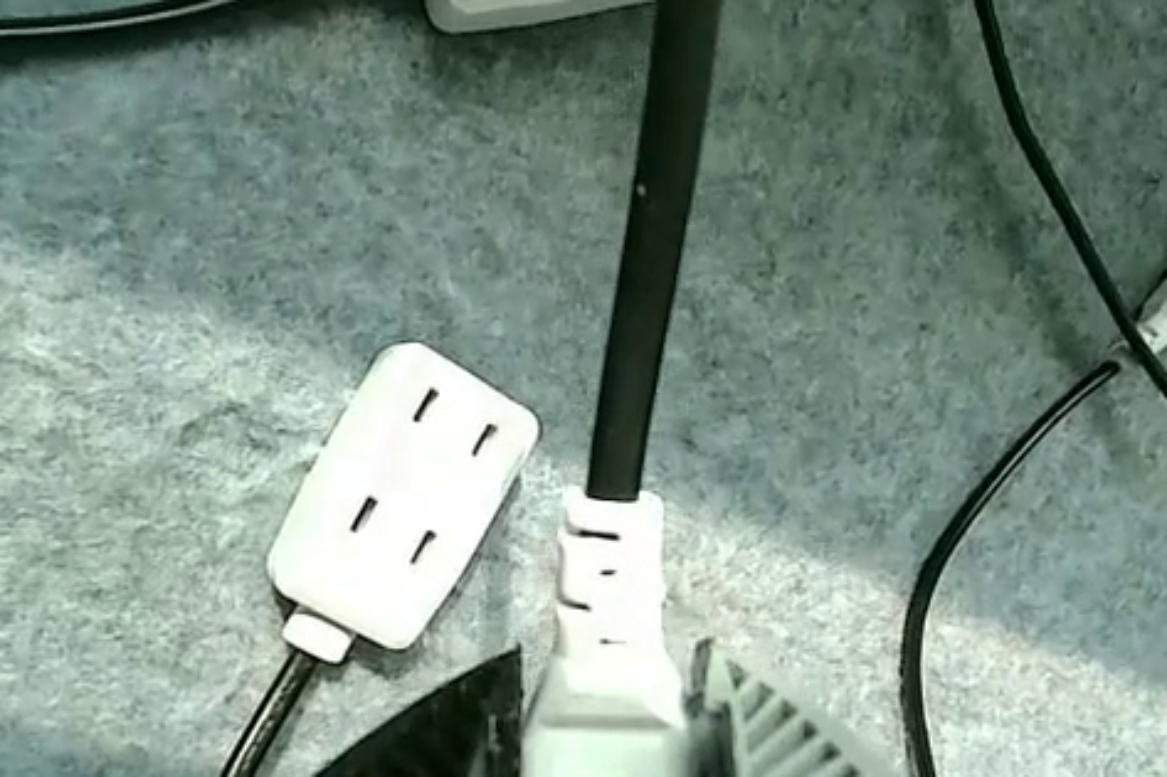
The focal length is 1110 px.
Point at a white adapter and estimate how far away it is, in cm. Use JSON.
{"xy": [418, 467], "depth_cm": 19.4}
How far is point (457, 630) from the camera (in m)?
0.218
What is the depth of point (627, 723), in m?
0.127
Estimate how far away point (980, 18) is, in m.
0.239
